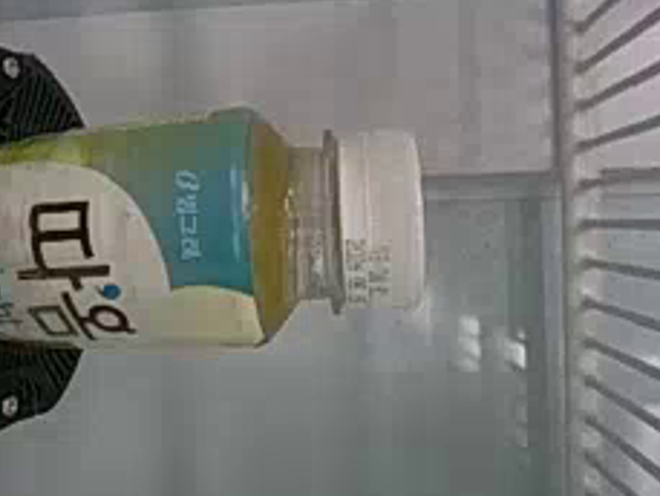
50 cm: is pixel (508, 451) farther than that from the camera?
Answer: no
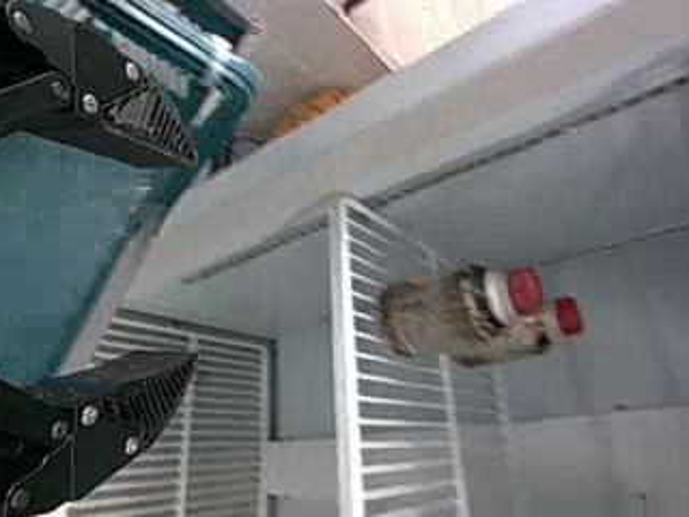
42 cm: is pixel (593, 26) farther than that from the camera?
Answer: no
